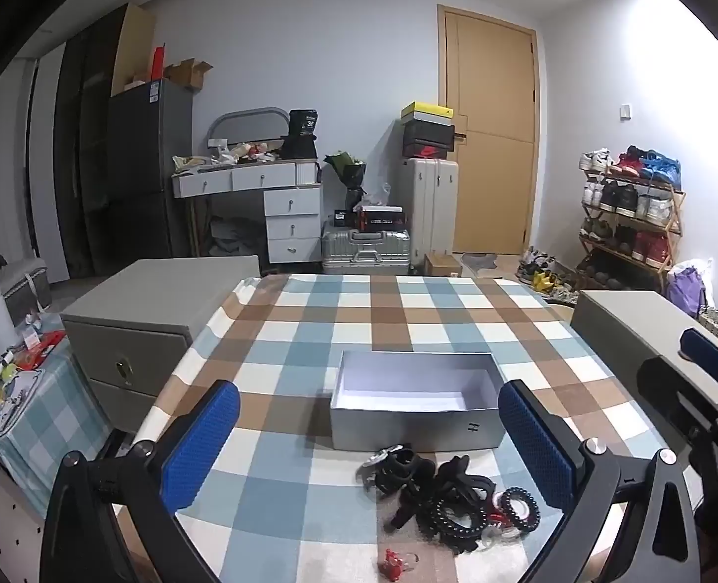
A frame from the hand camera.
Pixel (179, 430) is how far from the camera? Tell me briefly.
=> Around 7.0 centimetres.
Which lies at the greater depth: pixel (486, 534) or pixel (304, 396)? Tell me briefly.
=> Pixel (304, 396), I'd say.
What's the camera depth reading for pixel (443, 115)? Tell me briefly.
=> The depth is 160.5 centimetres.
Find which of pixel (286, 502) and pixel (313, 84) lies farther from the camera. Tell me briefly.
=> Farther: pixel (313, 84)
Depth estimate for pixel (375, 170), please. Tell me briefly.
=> The depth is 210.9 centimetres.
